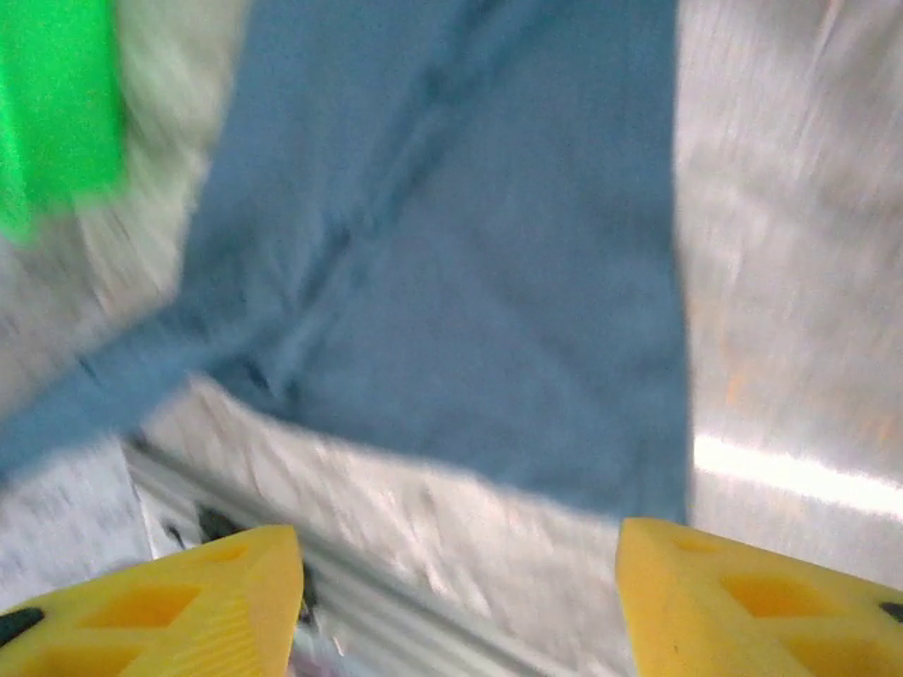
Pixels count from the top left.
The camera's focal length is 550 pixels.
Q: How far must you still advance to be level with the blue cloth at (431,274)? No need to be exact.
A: 22 cm
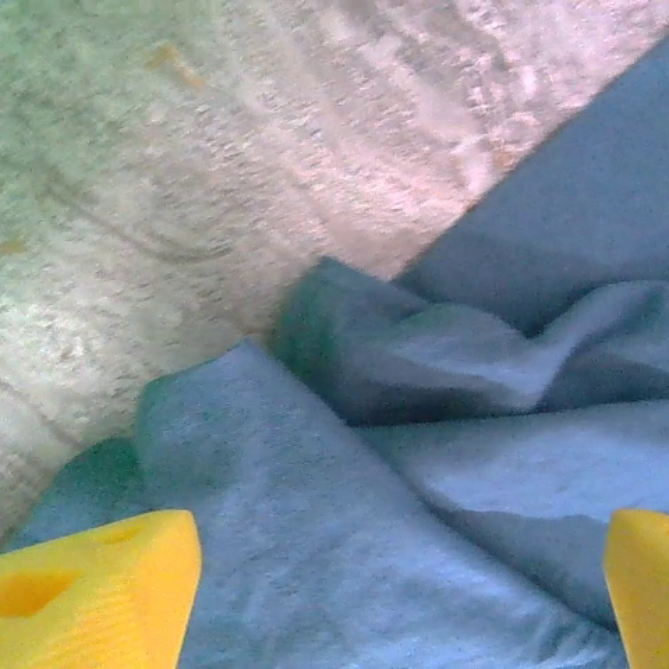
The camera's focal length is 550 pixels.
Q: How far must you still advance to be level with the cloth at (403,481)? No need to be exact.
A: 6 cm
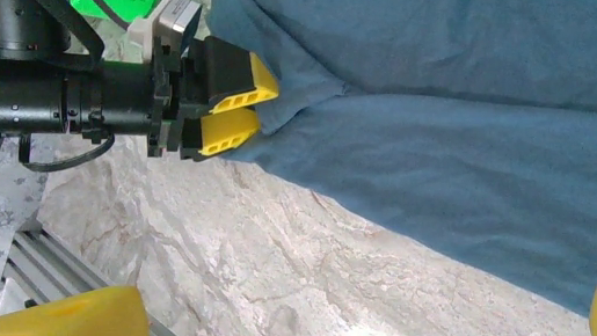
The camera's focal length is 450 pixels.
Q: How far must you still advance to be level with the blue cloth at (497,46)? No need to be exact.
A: 24 cm
